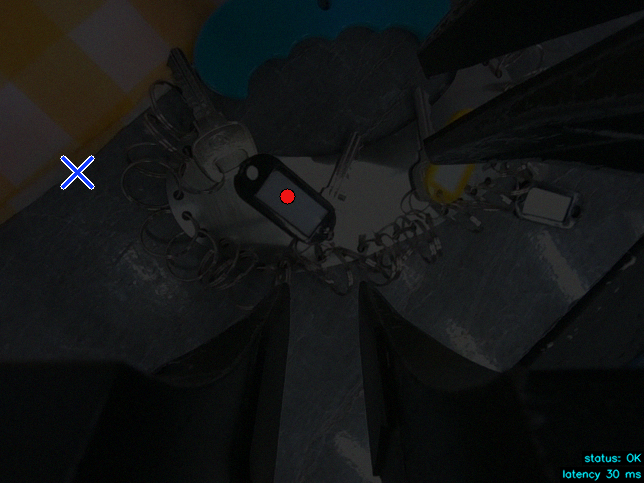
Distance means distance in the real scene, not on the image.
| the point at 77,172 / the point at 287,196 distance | 8.2 cm |
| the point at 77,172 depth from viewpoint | 15.3 cm |
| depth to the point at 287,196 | 16.6 cm |
